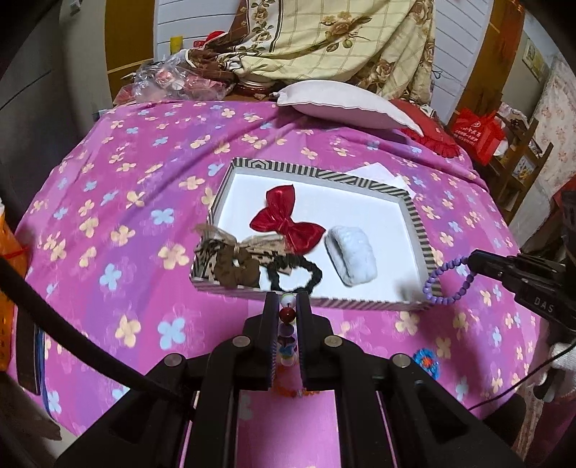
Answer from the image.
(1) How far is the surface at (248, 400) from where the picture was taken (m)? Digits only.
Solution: 0.189
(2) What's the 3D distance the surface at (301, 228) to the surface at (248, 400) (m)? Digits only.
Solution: 0.224
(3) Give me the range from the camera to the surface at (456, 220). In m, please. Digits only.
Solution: 0.427
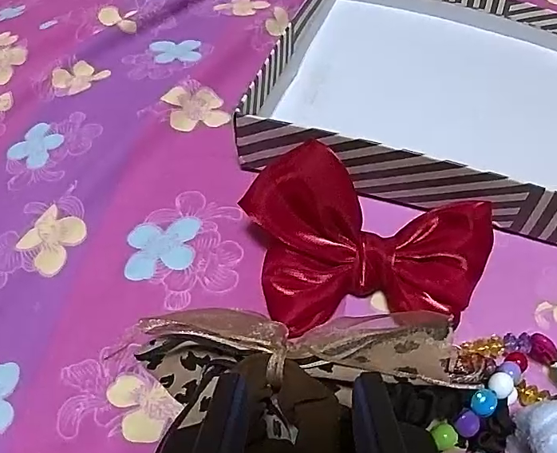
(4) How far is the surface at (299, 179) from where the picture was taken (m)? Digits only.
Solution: 0.211
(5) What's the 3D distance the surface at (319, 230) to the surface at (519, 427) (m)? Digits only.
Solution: 0.116
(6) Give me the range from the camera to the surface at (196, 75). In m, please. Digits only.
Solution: 0.303
